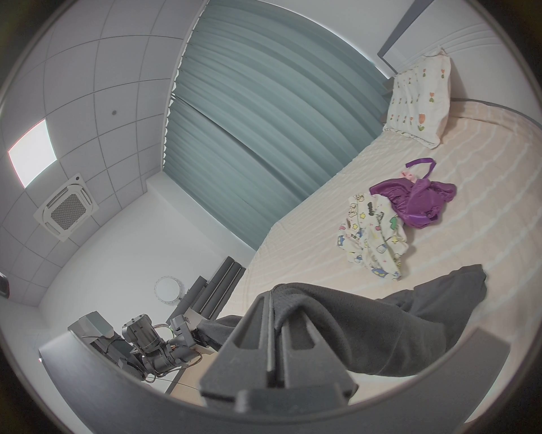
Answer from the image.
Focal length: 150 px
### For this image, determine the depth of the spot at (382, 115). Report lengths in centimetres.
100.6 cm.

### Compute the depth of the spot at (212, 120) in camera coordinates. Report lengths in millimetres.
1683 mm.

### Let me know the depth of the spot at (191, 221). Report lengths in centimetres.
269.0 cm.

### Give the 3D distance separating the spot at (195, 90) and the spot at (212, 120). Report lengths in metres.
0.510 m.

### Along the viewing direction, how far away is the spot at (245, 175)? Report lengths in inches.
81.2 in.

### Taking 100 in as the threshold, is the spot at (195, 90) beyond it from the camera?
No.

